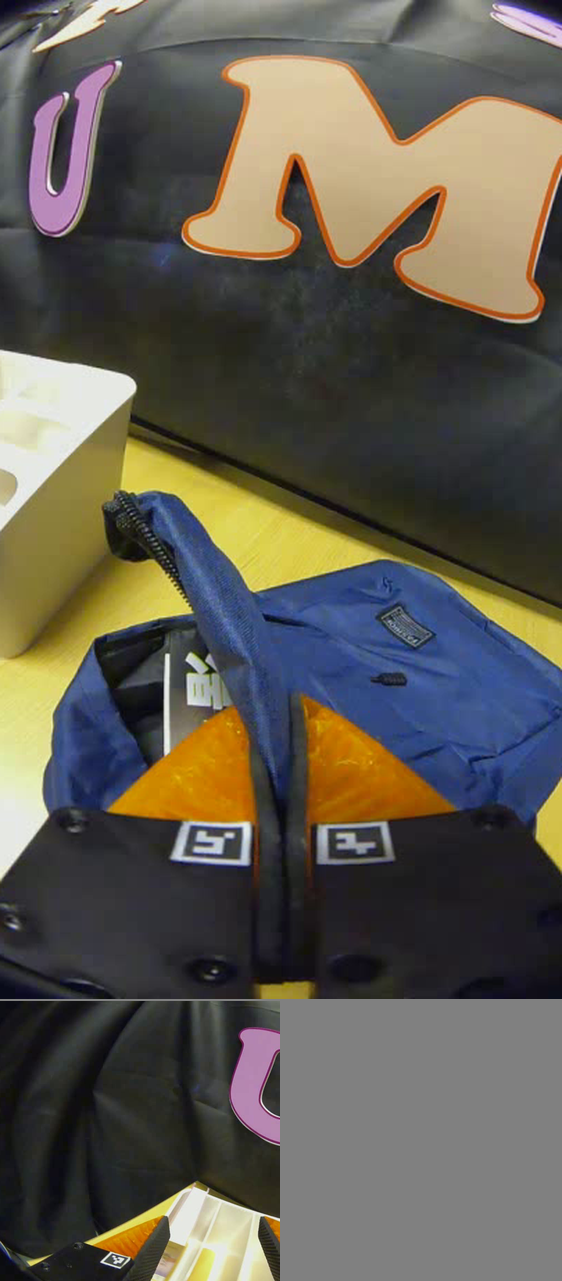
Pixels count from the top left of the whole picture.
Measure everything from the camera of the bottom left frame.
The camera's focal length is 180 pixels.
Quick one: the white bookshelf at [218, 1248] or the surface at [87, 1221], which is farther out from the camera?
the surface at [87, 1221]
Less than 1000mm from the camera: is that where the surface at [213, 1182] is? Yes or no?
yes
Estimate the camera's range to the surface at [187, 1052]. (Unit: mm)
around 445mm
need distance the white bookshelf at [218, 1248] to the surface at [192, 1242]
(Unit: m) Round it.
around 0.07m
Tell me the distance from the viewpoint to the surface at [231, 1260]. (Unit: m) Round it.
around 0.30m
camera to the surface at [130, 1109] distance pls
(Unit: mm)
around 552mm
